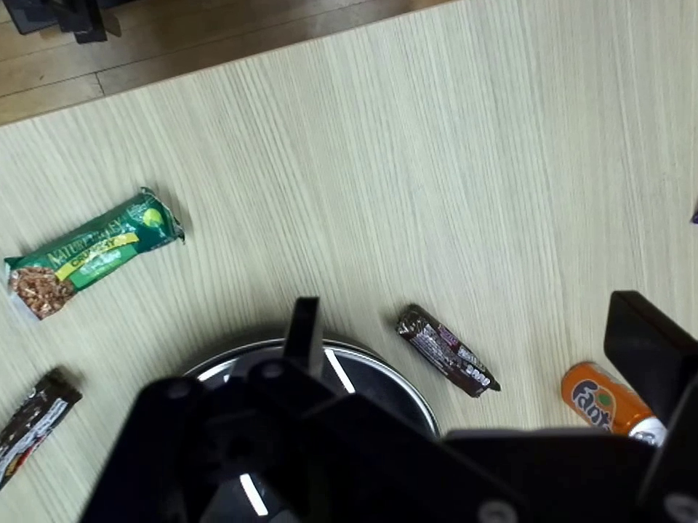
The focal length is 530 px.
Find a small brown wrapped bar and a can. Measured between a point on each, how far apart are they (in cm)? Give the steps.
Small brown wrapped bar: pixel (449, 349), depth: about 51.3 cm
Can: pixel (595, 397), depth: about 54.5 cm
Difference in the image plane: about 16.4 cm
Depth difference = 54.5 - 51.3 = 3.2 cm
Total distance = sqrt(difference in the image plane^2 + depth difference^2) = sqrt(16.4^2 + 3.2^2) = 16.7 cm
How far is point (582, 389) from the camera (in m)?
0.562
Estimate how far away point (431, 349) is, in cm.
50.4
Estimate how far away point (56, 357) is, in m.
0.444
